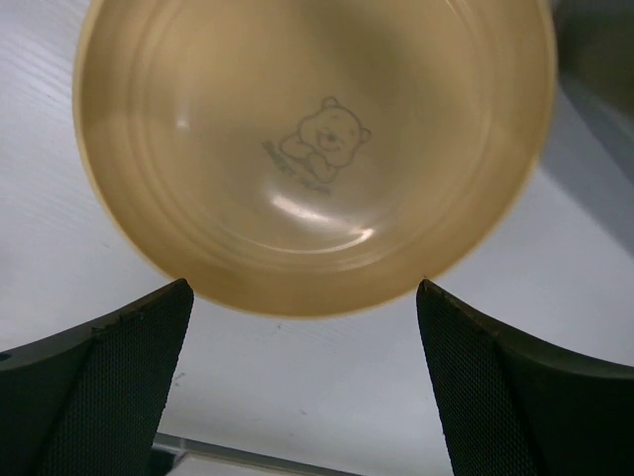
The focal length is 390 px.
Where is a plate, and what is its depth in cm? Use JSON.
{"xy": [302, 158], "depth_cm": 19.1}
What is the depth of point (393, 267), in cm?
23.0
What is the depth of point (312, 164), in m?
0.194
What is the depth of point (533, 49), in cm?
16.3
